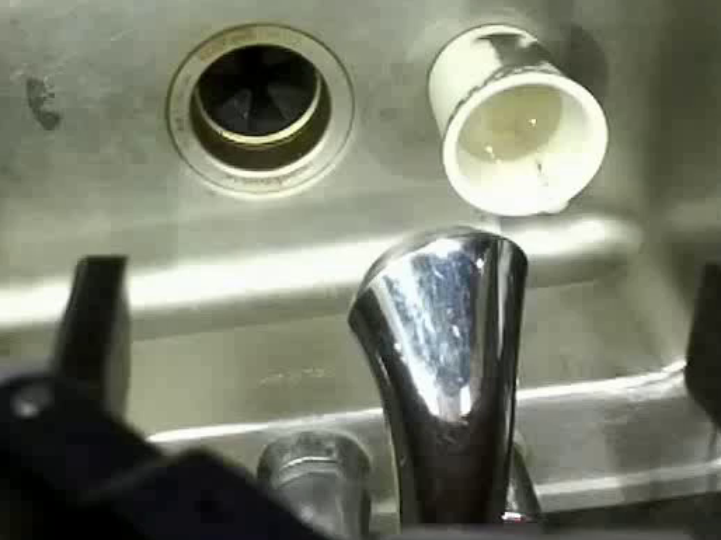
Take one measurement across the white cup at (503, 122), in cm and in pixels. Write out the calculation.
Real size ≈ 11.4 cm
Edge pixels: (436, 57), (577, 194)
Size in pixels = √((577 − 436)² + (194 − 57)²) = 197 px
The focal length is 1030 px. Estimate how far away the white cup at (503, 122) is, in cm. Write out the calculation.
Depth = focal length × real size / size in pixels = 1030 × 11.4 / 197 = 59.6 cm
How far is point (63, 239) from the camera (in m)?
0.674
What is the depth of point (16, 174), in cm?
64.9
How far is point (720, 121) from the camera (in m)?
0.524
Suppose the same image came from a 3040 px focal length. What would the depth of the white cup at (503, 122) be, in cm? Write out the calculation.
Depth = focal length × real size / size in pixels = 3040 × 11.4 / 197 = 175.9 cm
